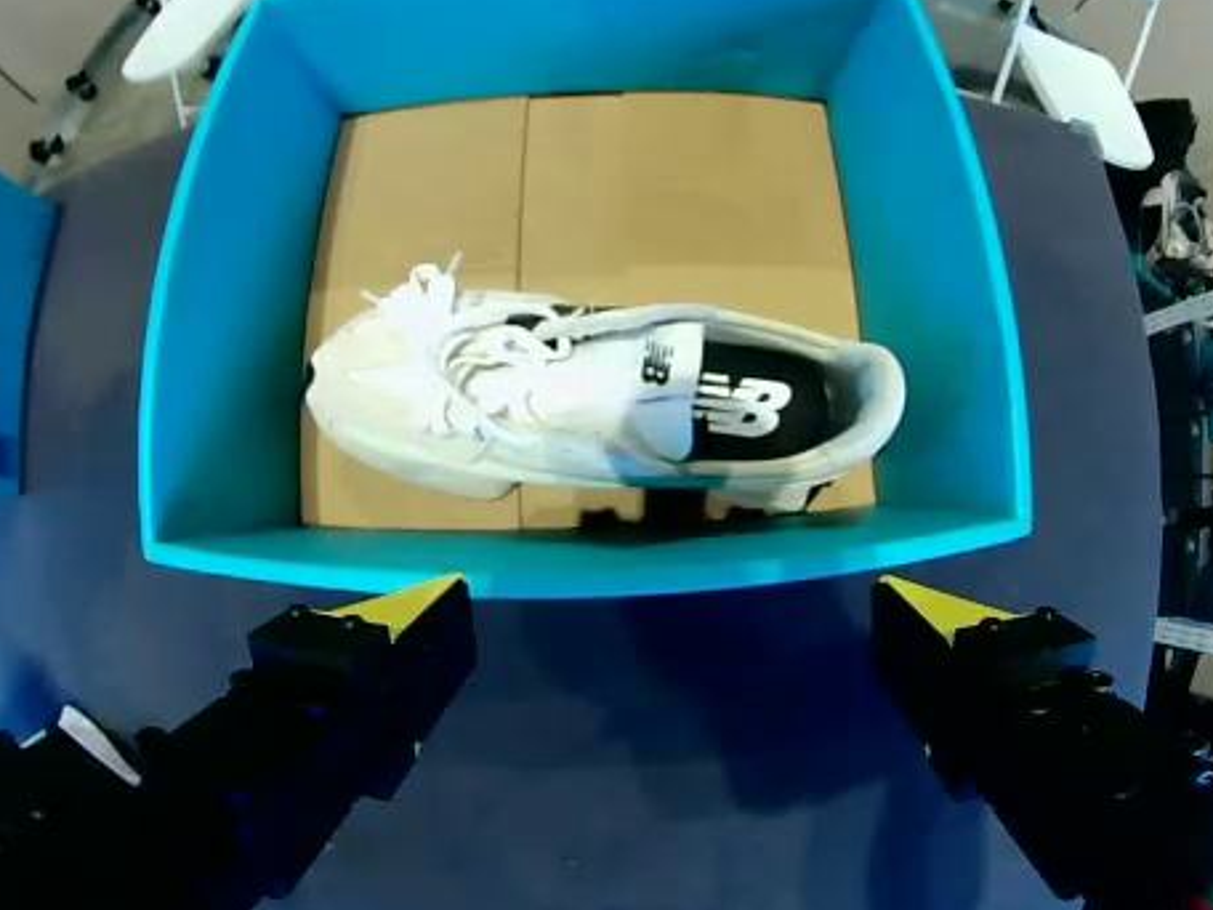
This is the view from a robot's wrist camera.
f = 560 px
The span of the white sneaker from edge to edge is 7.1 cm.
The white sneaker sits 22.4 cm from the camera.
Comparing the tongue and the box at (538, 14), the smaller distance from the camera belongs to the tongue.
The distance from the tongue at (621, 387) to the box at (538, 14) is 22.8 cm.
